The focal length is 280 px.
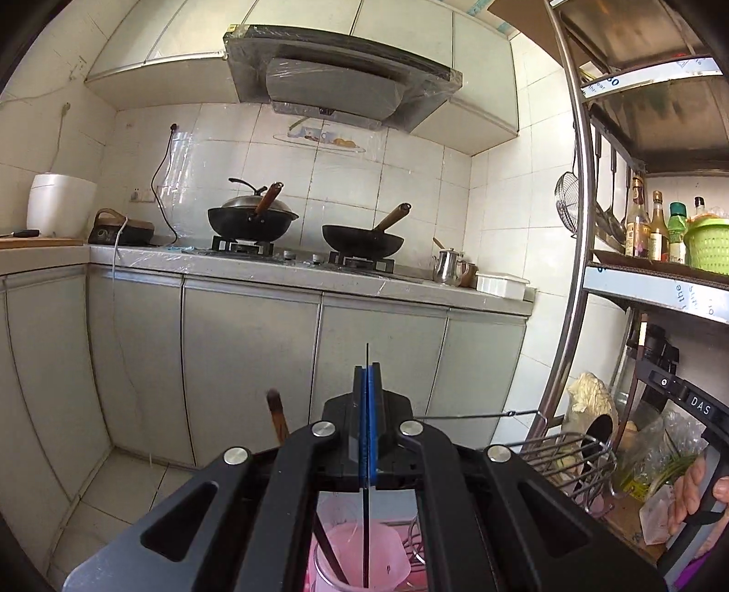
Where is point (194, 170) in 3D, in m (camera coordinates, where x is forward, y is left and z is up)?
(1.083, 0.818, 0.605)

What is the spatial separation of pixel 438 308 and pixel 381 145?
3.054ft

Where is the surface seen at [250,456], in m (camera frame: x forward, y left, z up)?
(0.064, 0.031, -0.044)

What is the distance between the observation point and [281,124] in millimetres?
1158

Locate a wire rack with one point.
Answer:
(567,456)

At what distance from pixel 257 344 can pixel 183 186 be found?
94.0cm

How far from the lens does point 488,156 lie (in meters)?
1.272

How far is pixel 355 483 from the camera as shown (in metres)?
0.065

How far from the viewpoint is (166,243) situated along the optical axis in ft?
3.584

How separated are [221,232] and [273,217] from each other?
20.3cm

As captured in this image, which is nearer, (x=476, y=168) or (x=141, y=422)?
(x=141, y=422)

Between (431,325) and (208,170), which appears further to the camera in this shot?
(208,170)

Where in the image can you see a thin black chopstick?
(366, 525)

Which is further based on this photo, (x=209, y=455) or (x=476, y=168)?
(x=476, y=168)

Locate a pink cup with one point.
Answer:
(356, 557)

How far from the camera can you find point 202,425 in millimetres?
724

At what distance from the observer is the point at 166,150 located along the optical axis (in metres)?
1.016

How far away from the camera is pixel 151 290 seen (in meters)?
0.632

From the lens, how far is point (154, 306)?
0.641 m

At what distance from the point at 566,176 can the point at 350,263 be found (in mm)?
799
